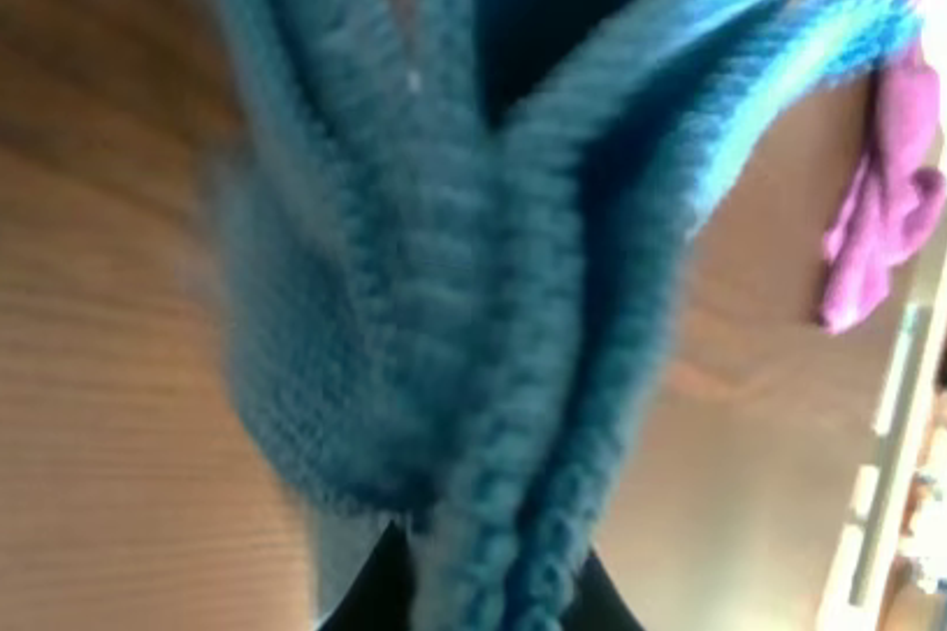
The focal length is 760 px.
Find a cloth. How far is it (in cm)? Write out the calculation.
Pixel: (880, 228)
Edges: (847, 327), (934, 73)
Apparent size = √((934 - 847)² + (327 - 73)²) = 268 px
Real size ≈ 19.3 cm
Distance from the camera = focal length × real size / apparent size = 760 × 19.3 / 268 = 54.7 cm
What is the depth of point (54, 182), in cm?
13.2
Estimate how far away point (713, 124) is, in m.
0.090
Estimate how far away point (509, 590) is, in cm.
6.5
